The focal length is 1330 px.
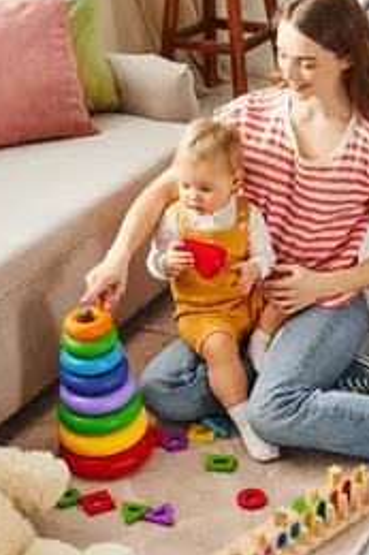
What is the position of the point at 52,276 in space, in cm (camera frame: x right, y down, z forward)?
(-26, 0, 262)

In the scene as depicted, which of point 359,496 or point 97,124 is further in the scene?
point 97,124

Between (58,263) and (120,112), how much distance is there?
701mm

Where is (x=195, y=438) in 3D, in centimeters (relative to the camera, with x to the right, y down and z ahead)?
(2, 30, 259)

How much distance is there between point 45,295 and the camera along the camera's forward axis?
2620mm

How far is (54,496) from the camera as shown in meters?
2.32

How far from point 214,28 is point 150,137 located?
1.54 meters

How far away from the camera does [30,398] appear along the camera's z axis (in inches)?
105

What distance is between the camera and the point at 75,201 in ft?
8.89

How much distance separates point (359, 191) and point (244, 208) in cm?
22

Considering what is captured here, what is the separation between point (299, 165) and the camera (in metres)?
2.50

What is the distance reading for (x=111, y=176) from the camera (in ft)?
9.27

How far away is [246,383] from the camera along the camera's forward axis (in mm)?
2585

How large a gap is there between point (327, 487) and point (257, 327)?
40 centimetres

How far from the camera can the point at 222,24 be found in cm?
442

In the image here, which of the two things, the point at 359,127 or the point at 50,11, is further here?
the point at 50,11

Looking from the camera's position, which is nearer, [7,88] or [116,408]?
[116,408]

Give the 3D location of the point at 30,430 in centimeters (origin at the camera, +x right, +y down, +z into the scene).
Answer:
(-30, 29, 266)

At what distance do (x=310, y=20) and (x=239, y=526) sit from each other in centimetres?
89

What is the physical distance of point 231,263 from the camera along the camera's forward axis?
2.55 metres

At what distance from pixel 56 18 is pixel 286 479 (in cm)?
119
